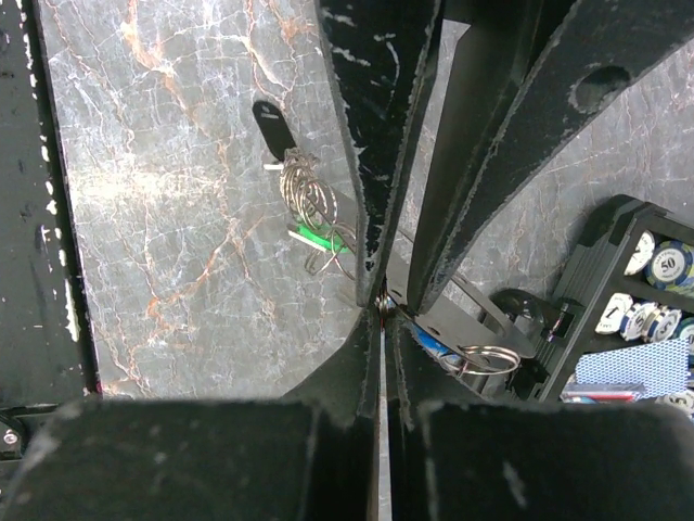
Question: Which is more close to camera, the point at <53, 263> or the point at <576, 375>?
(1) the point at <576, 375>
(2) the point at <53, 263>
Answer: 2

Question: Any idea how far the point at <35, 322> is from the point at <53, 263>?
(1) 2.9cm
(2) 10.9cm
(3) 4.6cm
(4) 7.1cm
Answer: 3

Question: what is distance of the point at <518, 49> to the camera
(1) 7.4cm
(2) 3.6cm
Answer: 1

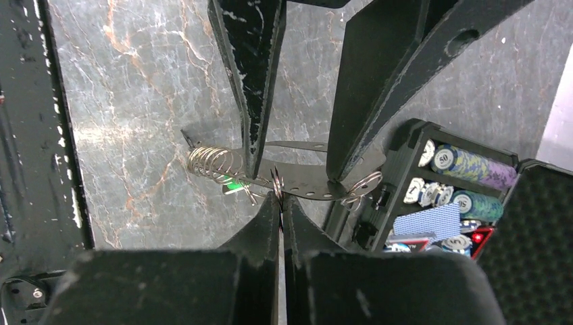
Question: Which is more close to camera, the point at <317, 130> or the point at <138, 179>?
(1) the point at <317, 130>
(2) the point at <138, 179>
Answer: 2

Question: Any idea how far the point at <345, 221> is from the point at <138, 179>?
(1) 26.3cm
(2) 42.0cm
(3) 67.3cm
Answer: 1

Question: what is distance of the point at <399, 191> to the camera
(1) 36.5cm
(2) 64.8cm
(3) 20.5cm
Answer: 1

